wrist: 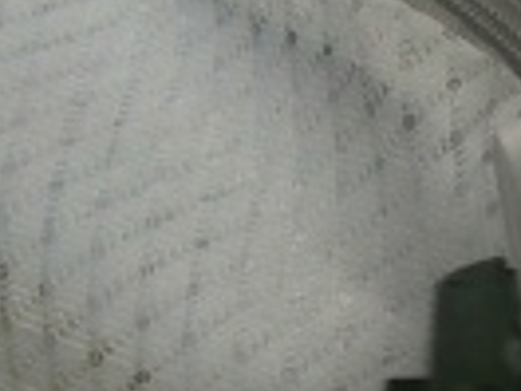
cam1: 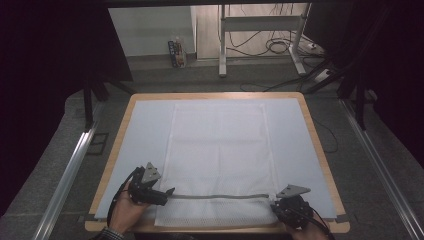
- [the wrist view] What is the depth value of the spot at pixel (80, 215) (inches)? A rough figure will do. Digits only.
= 5
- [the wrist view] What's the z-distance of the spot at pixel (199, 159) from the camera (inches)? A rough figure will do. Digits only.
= 5
